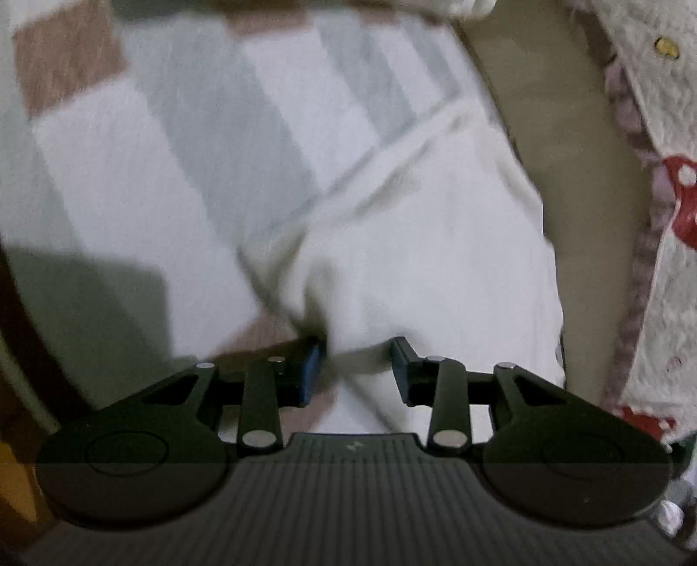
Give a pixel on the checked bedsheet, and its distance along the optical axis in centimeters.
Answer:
[183,144], 11.8 centimeters

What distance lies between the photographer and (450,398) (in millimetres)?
79

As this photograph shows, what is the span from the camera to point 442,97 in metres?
0.279

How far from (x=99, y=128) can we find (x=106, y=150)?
11mm

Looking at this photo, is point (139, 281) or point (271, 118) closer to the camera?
point (139, 281)

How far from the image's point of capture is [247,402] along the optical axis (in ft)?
0.250

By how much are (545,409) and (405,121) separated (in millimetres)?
222

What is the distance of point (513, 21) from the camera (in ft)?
1.044

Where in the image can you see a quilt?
(653, 131)

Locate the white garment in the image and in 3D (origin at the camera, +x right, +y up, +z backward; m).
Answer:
[392,244], at (0.025, 0.018, -0.187)

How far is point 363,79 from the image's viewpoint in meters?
0.200

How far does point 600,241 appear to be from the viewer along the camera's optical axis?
0.417 meters

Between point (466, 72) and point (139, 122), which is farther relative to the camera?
point (466, 72)

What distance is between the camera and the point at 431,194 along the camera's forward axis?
0.219m

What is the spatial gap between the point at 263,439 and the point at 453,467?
0.039 m

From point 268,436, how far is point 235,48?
0.575 ft

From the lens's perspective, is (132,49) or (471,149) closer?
(132,49)

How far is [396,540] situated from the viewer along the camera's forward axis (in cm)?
3.7

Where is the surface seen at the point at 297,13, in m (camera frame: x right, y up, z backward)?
(-0.034, 0.174, -0.163)

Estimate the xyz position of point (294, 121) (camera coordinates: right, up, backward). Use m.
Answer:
(-0.028, 0.082, -0.158)
